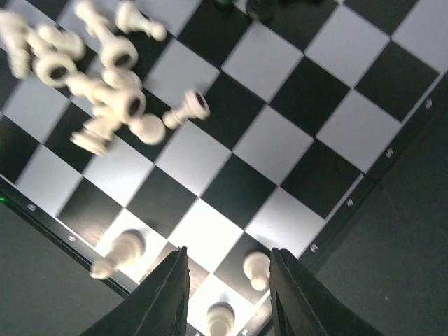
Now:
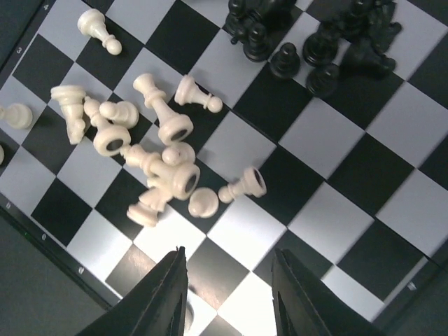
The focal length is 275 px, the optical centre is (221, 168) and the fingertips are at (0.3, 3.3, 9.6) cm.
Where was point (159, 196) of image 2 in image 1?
[106, 124]
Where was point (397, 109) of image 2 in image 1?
[334, 31]
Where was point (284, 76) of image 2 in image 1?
[226, 2]
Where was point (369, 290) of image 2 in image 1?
[311, 209]
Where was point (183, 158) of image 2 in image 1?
[127, 83]
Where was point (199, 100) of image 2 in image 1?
[141, 26]
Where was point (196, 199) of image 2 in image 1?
[143, 126]
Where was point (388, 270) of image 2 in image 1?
[329, 188]
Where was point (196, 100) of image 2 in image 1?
[138, 26]
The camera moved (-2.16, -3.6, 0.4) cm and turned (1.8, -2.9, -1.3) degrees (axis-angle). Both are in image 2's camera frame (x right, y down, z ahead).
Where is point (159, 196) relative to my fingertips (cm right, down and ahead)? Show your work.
Match in image 1: (106, 124)
Lens distortion: small
Corrected for the turn = (106, 124) rotated by (-1.8, 2.9, 1.3) degrees = (123, 131)
Parallax in y = 131 − 196 = -65 px
Pixels from centre = 131 − 168 = -37 px
Depth = (focal length × move down − pixels from centre × move ahead) / parallax = (275 × (-3.6) − (-37) × 0.4) / (-65) = (-990 − (-14.8)) / (-65) = -975.2 / (-65) = 15.0 cm
Right of the camera = (x − centre x) × depth / focal length = (159 − 221) × 15.0 / 275 = -3.4 cm
Down from the camera = (y − centre y) × depth / focal length = (196 − 168) × 15.0 / 275 = 1.5 cm
Offset = (right, down, depth) − fingertips = (-3.4, 1.5, 15.0) − (0.3, 3.3, 9.6) = (-3.7, -1.8, 5.4) cm
Between the fingers? no
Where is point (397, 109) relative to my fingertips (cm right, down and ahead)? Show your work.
Match in image 1: (334, 31)
Lens distortion: small
Corrected for the turn = (334, 31) rotated by (-1.8, 2.9, 1.3) degrees = (352, 41)
Parallax in y = 41 − 109 = -68 px
Pixels from centre = 41 − 168 = -127 px
Depth = (focal length × move down − pixels from centre × move ahead) / parallax = (275 × (-3.6) − (-127) × 0.4) / (-68) = (-990 − (-50.8)) / (-68) = -939.2 / (-68) = 13.8 cm
Right of the camera ≈ 9.0 cm
Down from the camera ≈ -3.0 cm
Offset = (right, down, depth) − fingertips = (9.0, -3.0, 13.8) − (0.3, 3.3, 9.6) = (8.7, -6.3, 4.2) cm
Between the fingers? no
